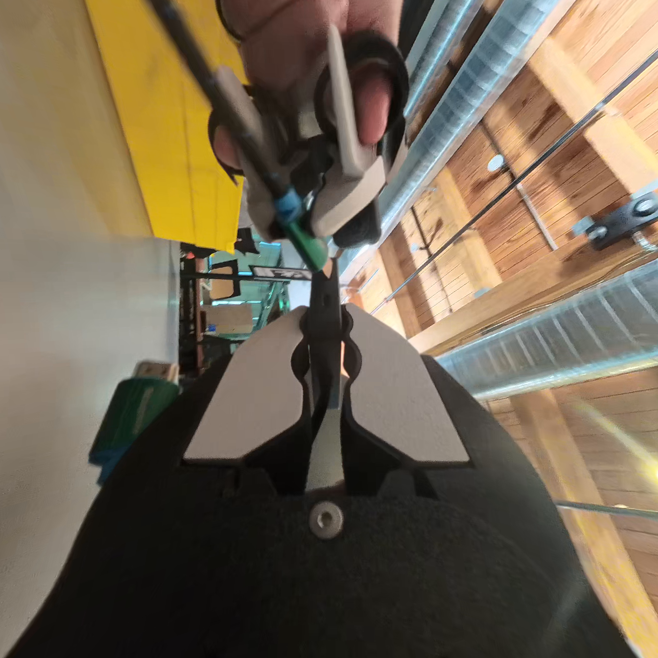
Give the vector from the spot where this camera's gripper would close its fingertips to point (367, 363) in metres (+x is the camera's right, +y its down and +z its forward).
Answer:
(0.013, 0.021, -0.053)

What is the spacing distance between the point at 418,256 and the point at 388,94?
4.092 m

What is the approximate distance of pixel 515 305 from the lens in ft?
6.917

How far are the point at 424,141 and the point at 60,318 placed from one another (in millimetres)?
3551

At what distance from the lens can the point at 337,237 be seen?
244 mm

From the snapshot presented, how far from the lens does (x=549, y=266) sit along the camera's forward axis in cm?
189.5

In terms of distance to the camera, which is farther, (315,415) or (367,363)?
(315,415)

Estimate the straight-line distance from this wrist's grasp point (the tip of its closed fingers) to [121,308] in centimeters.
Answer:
19.0

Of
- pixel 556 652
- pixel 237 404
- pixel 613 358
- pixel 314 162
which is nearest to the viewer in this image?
pixel 556 652

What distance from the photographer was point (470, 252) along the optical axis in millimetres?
2812

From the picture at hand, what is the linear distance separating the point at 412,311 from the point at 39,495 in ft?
13.393

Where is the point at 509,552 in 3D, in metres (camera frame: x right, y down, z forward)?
(0.030, 0.037, 0.046)

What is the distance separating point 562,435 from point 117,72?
10.036 feet

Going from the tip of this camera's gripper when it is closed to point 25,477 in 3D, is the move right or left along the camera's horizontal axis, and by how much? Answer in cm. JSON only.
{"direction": "left", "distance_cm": 11.4}

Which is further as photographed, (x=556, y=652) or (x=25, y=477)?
(x=25, y=477)

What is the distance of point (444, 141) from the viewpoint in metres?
2.671

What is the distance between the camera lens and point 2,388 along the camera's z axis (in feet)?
0.311

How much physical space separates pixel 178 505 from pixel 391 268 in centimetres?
435.6

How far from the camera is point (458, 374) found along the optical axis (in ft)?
7.411

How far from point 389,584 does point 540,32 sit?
3312mm

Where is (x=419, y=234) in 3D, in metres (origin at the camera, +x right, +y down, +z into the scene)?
(1.274, -1.327, 3.865)

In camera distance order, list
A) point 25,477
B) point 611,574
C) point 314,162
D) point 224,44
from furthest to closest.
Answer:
point 611,574, point 224,44, point 314,162, point 25,477

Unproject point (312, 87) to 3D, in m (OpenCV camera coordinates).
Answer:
(-0.008, -0.117, 0.134)

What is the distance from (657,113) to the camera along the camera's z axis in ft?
6.004

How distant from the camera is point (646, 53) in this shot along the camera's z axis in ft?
6.071

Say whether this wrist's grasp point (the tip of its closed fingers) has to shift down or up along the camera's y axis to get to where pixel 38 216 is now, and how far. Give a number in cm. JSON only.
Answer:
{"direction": "up", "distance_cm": 3.8}

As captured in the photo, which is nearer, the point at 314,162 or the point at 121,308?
the point at 314,162
